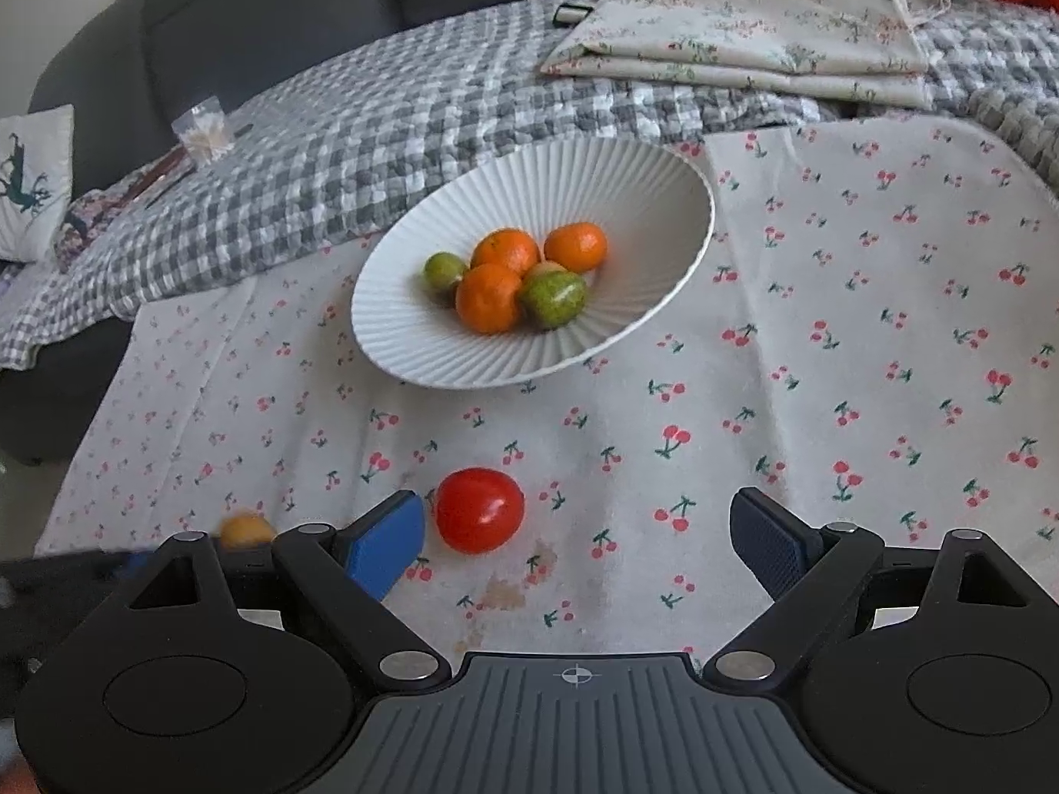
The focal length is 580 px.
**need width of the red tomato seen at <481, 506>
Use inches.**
approximately 1.5 in

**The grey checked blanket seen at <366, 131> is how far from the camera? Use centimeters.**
approximately 45.3 cm

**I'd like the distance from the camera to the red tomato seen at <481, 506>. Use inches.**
approximately 8.9 in

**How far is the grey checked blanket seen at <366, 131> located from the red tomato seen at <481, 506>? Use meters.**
approximately 0.376 m

